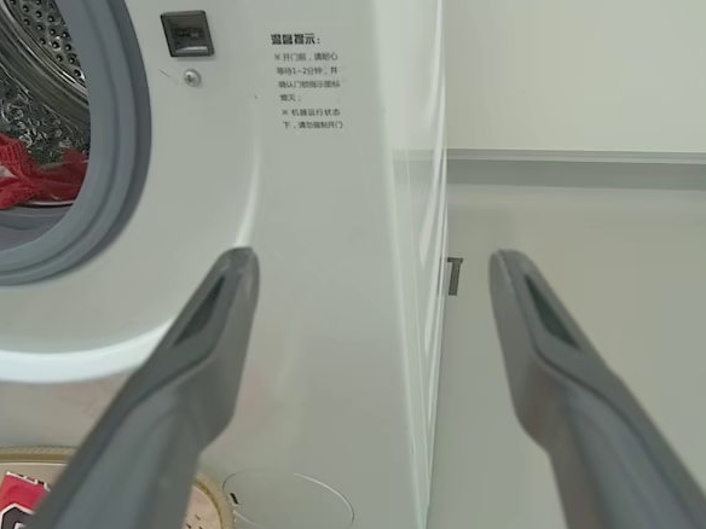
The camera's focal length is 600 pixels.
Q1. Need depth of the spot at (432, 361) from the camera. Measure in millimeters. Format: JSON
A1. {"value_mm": 572}

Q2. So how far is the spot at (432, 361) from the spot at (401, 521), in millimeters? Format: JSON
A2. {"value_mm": 145}

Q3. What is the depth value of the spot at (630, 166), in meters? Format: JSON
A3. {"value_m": 1.006}

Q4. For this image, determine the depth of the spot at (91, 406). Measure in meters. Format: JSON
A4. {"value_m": 0.442}

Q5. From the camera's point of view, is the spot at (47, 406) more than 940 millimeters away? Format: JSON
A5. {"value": false}

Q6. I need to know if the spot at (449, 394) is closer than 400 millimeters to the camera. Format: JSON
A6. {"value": false}

